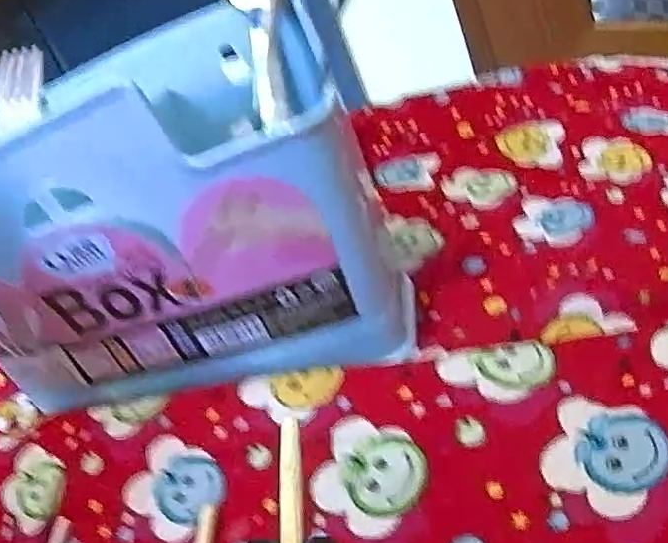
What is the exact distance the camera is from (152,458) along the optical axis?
0.22 m

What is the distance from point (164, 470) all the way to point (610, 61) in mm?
371

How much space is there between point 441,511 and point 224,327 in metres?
0.11

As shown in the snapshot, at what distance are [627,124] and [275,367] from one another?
23.9 cm

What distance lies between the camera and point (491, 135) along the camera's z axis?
347mm

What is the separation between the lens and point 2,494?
0.23 meters

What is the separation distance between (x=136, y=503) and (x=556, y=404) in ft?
0.50

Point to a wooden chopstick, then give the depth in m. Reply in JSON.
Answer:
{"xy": [290, 488], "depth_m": 0.124}

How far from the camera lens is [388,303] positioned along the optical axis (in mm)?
231

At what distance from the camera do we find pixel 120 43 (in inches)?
34.07

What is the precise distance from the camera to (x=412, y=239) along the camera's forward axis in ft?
0.98

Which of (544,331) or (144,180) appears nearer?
(144,180)

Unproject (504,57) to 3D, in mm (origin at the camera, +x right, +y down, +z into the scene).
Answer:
(381, -494, 1287)

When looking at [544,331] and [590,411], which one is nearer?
[590,411]

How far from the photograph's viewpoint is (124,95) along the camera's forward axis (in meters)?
0.17

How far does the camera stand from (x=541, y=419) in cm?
17.5

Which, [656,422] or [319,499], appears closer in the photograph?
[656,422]

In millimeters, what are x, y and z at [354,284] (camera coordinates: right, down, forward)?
(7, 5, 218)
